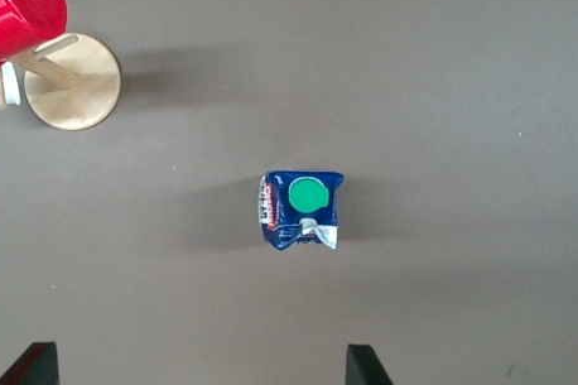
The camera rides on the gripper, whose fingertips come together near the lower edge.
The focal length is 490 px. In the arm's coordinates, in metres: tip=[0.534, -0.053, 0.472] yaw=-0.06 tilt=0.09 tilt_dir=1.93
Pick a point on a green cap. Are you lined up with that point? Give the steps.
Green cap: pixel (308, 195)
Where the gripper would land: (239, 235)
Offset right in the image: about 0.068 m
Offset up in the image: about 0.054 m
Image right, in the arm's axes = (cos(yaw), sin(yaw)) = (cos(-0.06), sin(-0.06)) = (0.998, -0.060)
Image up, in the arm's axes = (-sin(yaw), cos(yaw)) = (0.060, 0.998)
Move = offset right * image right + offset up * image up = 0.068 * (0.998, -0.060) + 0.054 * (0.060, 0.998) = (0.071, 0.050) m
New position = tip + move = (0.534, -0.053) + (0.071, 0.050) = (0.605, -0.003) m
Distance to move = sqrt(0.071^2 + 0.050^2) = 0.087 m
Lined up (within 0.02 m)? 0.087 >= 0.02, so no
